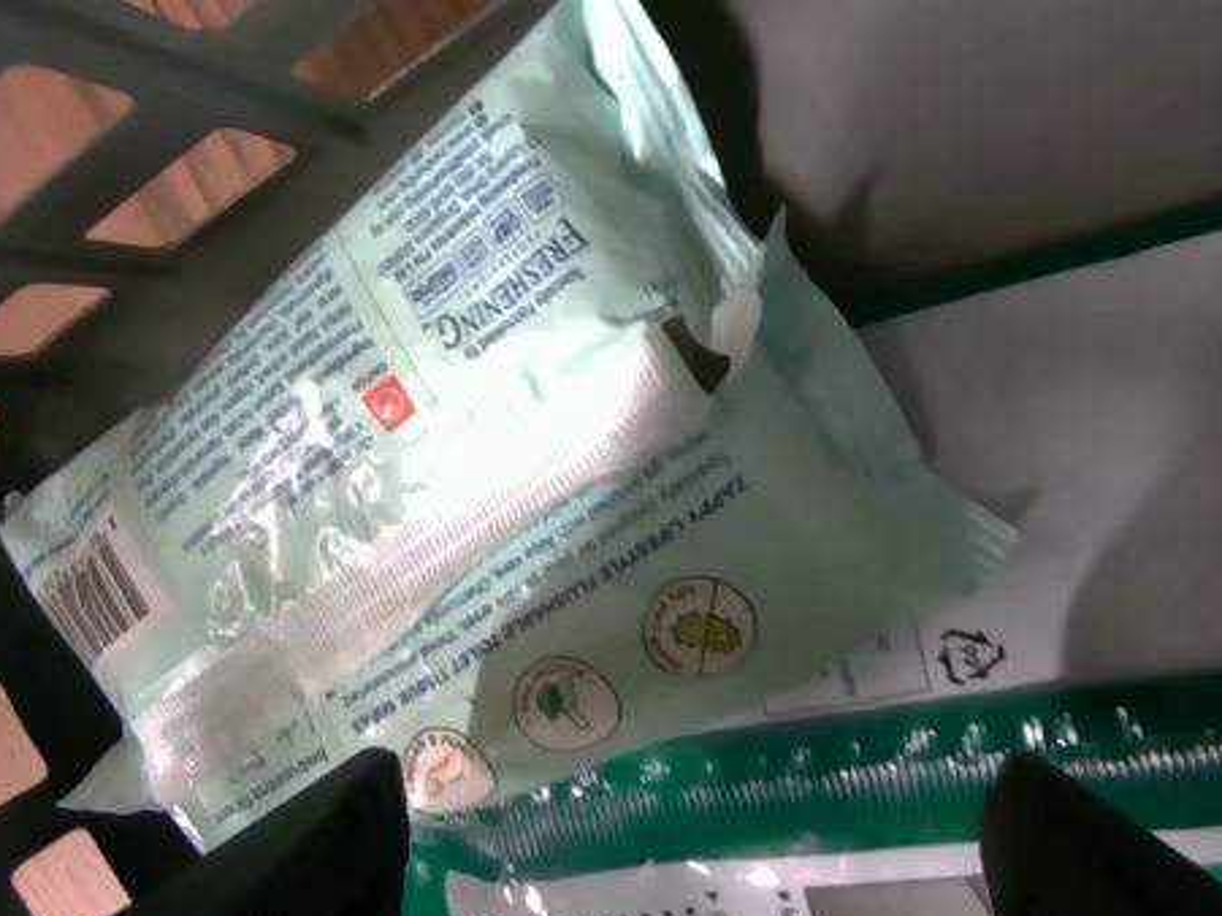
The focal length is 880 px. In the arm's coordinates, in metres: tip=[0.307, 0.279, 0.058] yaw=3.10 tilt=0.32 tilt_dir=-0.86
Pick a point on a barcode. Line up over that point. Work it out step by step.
Barcode: at (93, 597)
Going straight down, the gripper lands at: (718, 705)
Gap right in the image ≈ -0.082 m
Gap up in the image ≈ 0.014 m
Image right, in the arm's axes = (cos(yaw), sin(yaw)) = (cos(3.10), sin(3.10)) = (-0.999, 0.042)
Image up, in the arm's axes = (-sin(yaw), cos(yaw)) = (-0.042, -0.999)
Move = gap right * image right + gap up * image up = -0.082 * (-0.999, 0.042) + 0.014 * (-0.042, -0.999) = (0.081, -0.017) m
Target = tip + move = (0.307, 0.279) + (0.081, -0.017) = (0.388, 0.262) m
Distance to move = sqrt(0.081^2 + (-0.017)^2) = 0.083 m
Lined up before the move (within 0.02 m)? 0.083 >= 0.02, so no
